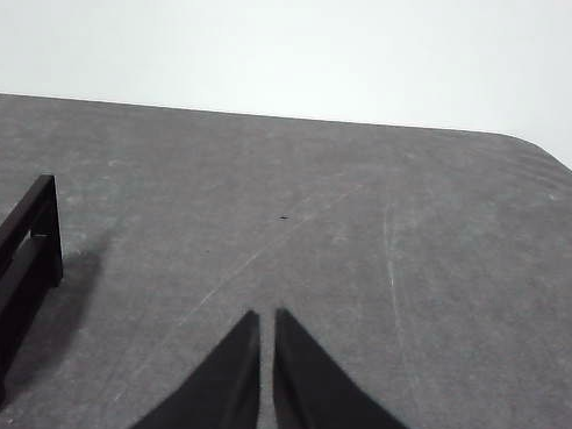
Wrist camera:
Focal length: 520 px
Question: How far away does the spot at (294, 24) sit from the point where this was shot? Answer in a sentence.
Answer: The spot at (294, 24) sits 26.6 inches from the camera.

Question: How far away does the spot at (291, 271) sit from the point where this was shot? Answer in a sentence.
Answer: The spot at (291, 271) sits 15.9 inches from the camera.

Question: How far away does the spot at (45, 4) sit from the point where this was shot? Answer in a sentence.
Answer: The spot at (45, 4) sits 25.2 inches from the camera.

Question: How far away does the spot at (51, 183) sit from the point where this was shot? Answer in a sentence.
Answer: The spot at (51, 183) sits 12.8 inches from the camera.

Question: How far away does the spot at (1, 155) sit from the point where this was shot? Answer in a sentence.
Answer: The spot at (1, 155) sits 20.5 inches from the camera.

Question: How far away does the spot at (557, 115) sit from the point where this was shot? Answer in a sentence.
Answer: The spot at (557, 115) sits 29.8 inches from the camera.

